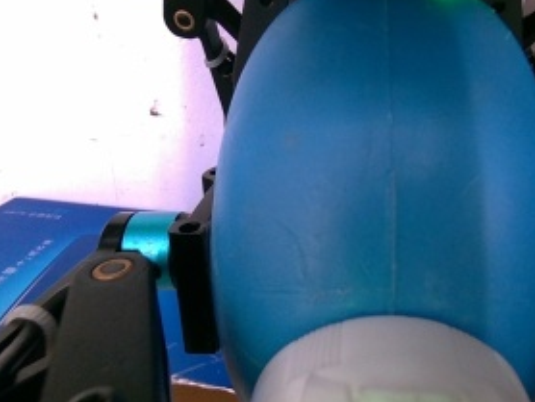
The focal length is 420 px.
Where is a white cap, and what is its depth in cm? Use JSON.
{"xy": [389, 364], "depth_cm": 5.2}
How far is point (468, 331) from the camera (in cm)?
6.1
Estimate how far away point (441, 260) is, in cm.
6.1
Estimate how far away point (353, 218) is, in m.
0.062
